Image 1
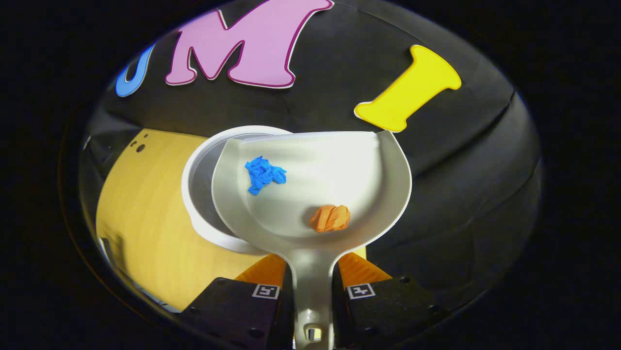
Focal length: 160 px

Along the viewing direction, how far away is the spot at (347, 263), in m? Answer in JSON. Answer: {"value_m": 0.097}
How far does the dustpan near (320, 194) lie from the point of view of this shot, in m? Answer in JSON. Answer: {"value_m": 0.161}
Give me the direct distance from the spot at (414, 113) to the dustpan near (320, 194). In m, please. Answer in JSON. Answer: {"value_m": 0.285}
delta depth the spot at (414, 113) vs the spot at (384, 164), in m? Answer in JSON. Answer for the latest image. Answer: {"value_m": 0.088}
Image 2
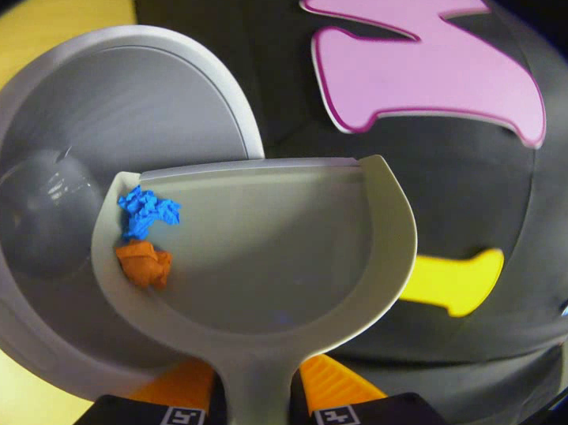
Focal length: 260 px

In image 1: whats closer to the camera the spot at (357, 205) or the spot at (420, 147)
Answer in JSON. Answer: {"value": "spot at (357, 205)"}
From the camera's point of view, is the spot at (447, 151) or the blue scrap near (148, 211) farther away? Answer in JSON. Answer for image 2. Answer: {"value": "spot at (447, 151)"}
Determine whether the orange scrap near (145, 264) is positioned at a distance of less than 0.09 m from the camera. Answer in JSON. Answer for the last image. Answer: {"value": false}
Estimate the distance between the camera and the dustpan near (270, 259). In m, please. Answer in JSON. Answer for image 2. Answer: {"value_m": 0.163}
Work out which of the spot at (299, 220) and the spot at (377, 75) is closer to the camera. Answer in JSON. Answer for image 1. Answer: {"value": "spot at (299, 220)"}
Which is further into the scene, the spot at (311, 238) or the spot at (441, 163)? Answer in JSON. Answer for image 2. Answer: {"value": "spot at (441, 163)"}
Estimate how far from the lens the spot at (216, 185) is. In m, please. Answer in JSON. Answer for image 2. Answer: {"value_m": 0.178}
